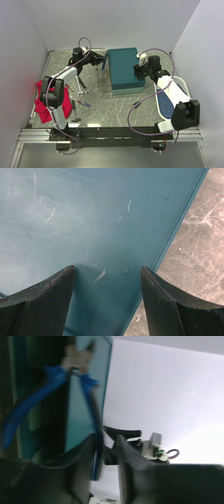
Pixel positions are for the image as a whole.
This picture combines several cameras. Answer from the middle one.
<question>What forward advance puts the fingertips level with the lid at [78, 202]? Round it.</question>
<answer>5 cm in the pointing direction.</answer>
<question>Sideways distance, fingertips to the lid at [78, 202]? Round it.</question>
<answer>Best guess: 3 cm to the left.</answer>
